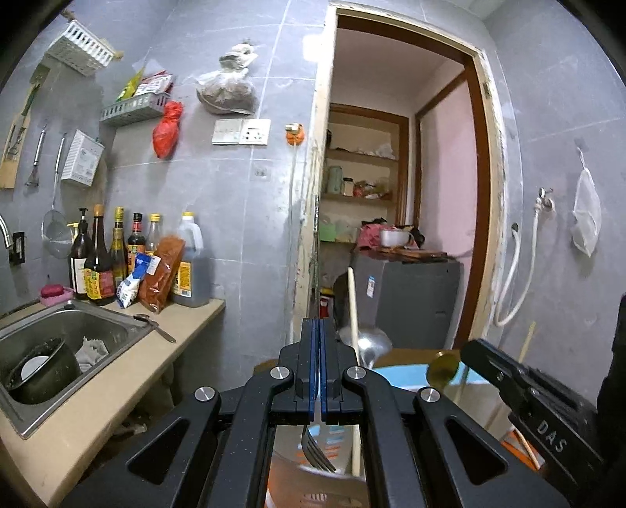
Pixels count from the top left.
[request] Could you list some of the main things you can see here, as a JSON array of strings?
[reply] ["sink", "pot", "sauce bottles", "countertop", "wall baskets", "red plastic bag", "wall socket", "doorway", "hose", "fork", "robot gripper"]
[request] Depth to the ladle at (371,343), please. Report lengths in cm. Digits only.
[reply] 17.3
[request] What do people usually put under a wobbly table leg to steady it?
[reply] A folded piece of paper or cardboard
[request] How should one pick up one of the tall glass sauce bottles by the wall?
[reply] Grip it firmly around the body and keep it upright so it doesn't knock over its neighbours.
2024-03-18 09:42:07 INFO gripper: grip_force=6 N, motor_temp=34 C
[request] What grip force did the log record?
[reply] The log recorded a grip force of 6 N.
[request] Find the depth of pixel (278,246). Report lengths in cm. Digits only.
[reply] 66.8
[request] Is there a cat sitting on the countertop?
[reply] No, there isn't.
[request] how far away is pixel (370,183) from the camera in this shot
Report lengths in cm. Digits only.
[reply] 198.2
